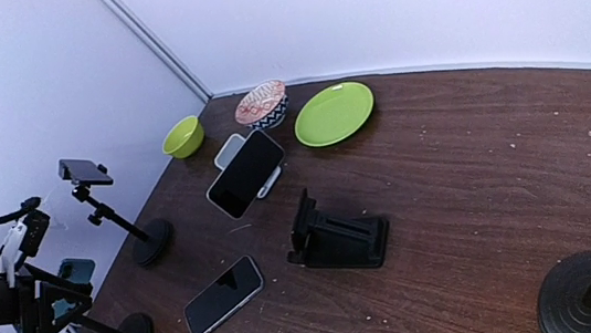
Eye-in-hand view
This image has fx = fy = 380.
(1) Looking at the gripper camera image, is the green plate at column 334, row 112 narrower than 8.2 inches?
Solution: Yes
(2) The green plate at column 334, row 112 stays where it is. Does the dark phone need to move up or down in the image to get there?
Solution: Up
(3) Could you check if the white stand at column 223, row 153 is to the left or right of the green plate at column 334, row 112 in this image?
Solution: Left
